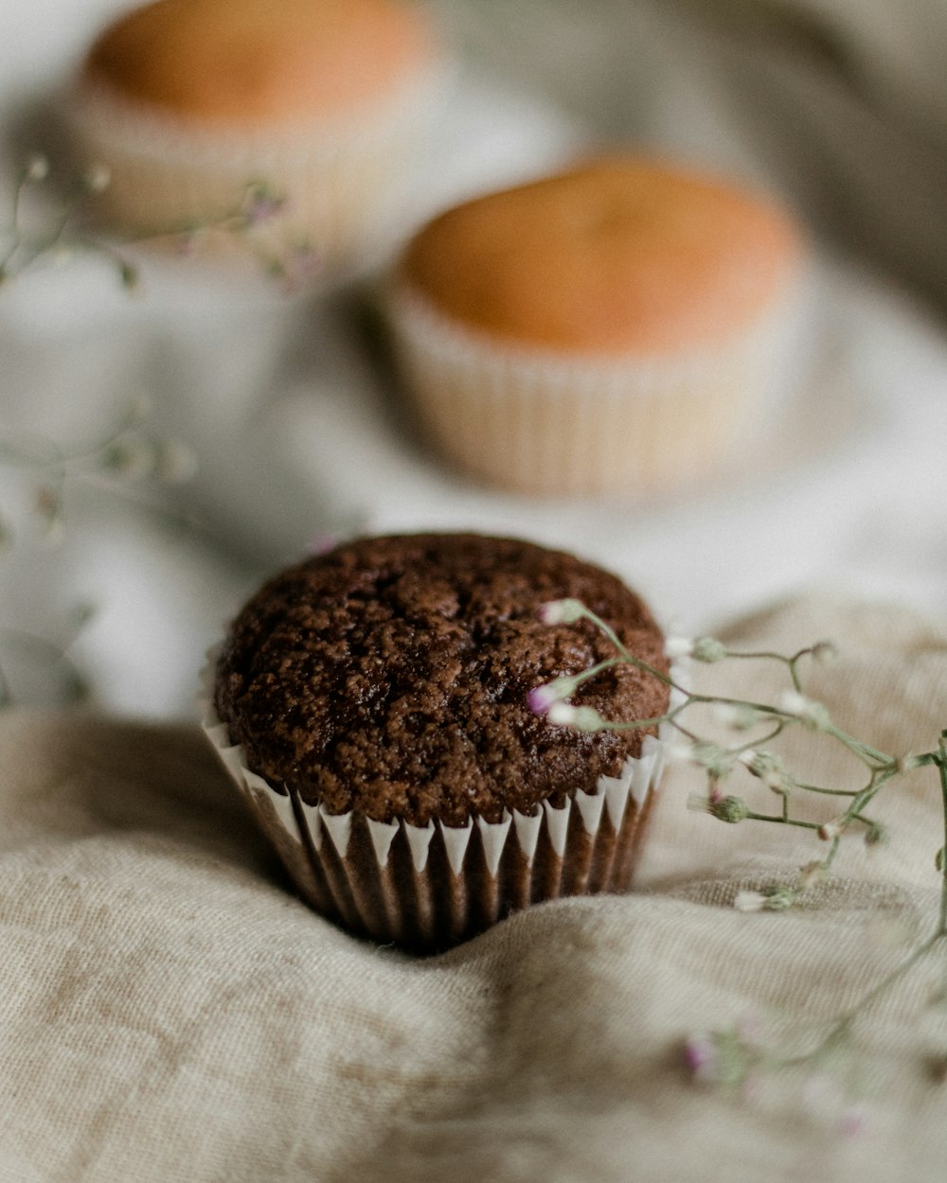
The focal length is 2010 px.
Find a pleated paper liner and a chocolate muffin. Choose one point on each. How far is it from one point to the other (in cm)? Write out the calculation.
Pleated paper liner: pixel (448, 860), depth ≈ 27.5 cm
Chocolate muffin: pixel (438, 730), depth ≈ 27.1 cm
Offset across the image ≈ 1.8 cm
Depth offset = 27.5 - 27.1 = 0.4 cm
Straight-line distance = sqrt(offset across the image^2 + depth offset^2) = sqrt(1.8^2 + 0.4^2) = 1.8 cm
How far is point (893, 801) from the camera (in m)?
0.296
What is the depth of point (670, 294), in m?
0.405
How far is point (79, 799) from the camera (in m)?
0.305
